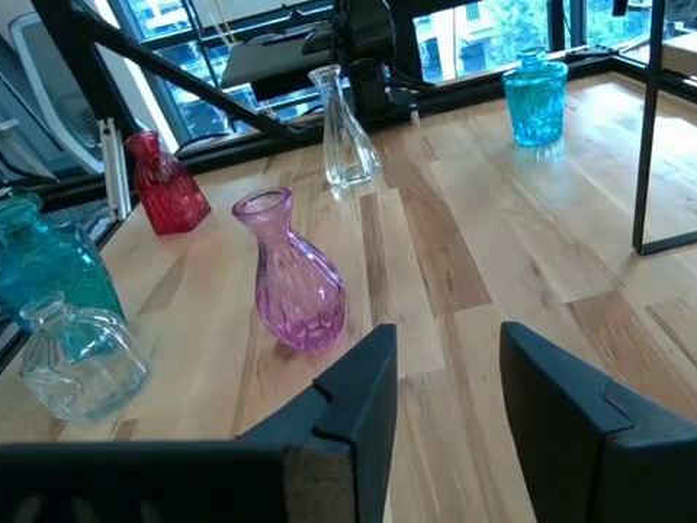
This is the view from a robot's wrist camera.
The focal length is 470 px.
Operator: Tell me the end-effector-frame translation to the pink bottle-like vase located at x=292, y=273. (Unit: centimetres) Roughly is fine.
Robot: You'd move 8 centimetres to the left, 6 centimetres down and 18 centimetres forward.
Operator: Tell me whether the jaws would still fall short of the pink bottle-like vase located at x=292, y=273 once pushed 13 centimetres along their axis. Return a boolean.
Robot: true
